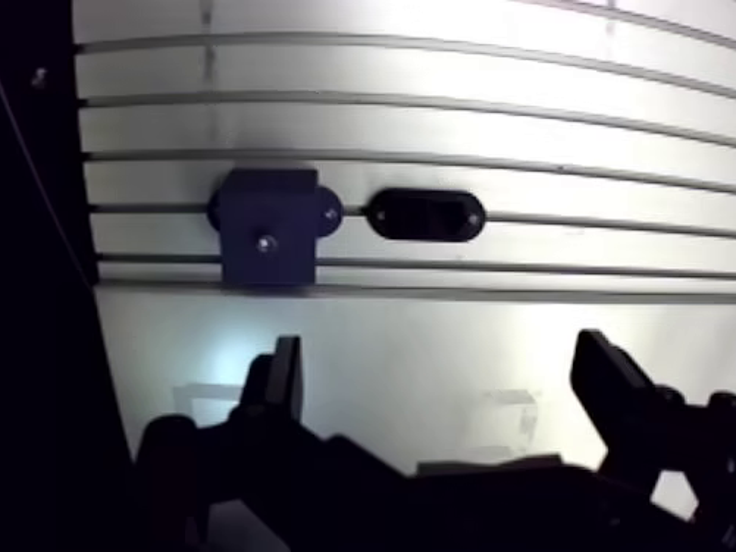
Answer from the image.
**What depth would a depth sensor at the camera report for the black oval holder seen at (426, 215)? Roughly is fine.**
Estimated at 48 centimeters.

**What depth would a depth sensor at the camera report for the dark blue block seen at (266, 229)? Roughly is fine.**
Estimated at 42 centimeters.

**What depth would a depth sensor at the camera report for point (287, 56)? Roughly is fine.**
Estimated at 43 centimeters.

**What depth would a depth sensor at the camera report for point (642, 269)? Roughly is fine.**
Estimated at 54 centimeters.

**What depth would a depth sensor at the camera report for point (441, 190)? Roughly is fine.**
Estimated at 49 centimeters.

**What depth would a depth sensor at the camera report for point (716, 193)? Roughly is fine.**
Estimated at 50 centimeters.

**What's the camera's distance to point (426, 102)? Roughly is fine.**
Around 46 centimeters.

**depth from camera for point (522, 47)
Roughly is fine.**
44 centimeters, roughly.

